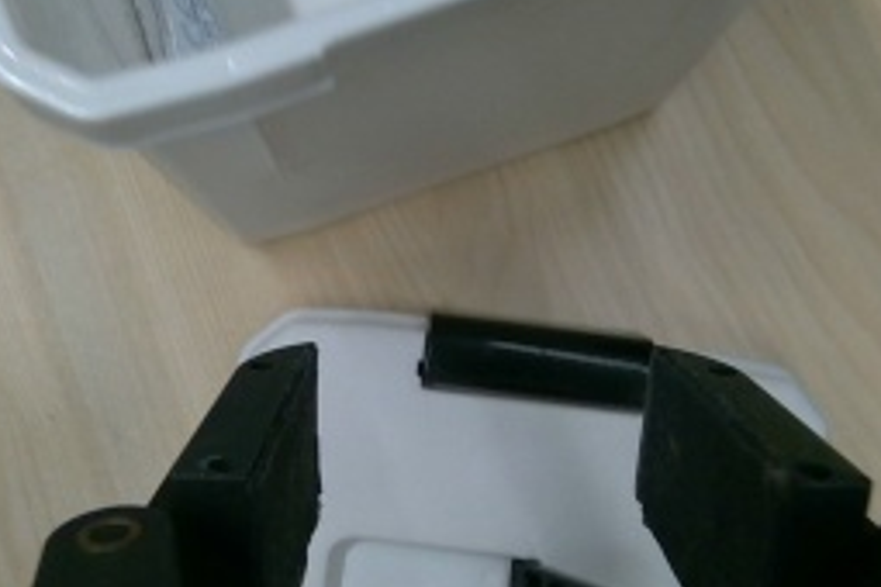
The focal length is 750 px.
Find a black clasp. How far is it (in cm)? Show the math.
Pixel: (540, 357)
Opposite edges: (530, 400), (539, 325)
Apparent size = sqrt((539 - 530)^2 + (400 - 325)^2) = 76 px
Real size ≈ 2.2 cm
Distance = focal length * real size / apparent size = 750 * 2.2 / 76 = 21.7 cm
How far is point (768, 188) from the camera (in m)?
0.25
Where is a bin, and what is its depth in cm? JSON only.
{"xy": [367, 88], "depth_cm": 14.2}
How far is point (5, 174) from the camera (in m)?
0.25
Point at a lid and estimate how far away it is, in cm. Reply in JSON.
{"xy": [437, 516], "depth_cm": 23.2}
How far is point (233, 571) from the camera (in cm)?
7.3
